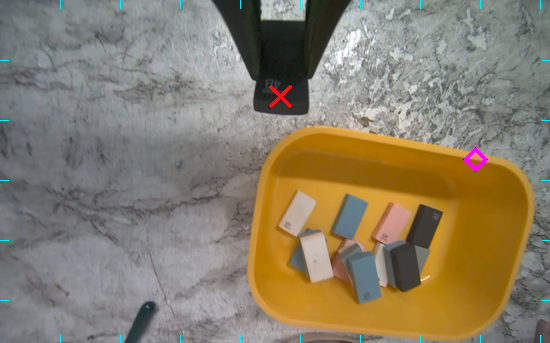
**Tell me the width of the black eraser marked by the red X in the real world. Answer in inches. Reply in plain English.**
Somewhere near 0.8 inches.

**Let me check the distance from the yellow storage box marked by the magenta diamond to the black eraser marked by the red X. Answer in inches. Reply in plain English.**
Just about 7.2 inches.

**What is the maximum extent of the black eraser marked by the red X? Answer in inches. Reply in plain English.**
1.7 inches.

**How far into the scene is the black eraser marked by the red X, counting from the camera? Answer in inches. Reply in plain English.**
Maybe 3.2 inches.

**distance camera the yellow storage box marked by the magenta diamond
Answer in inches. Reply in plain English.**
Around 6.4 inches.

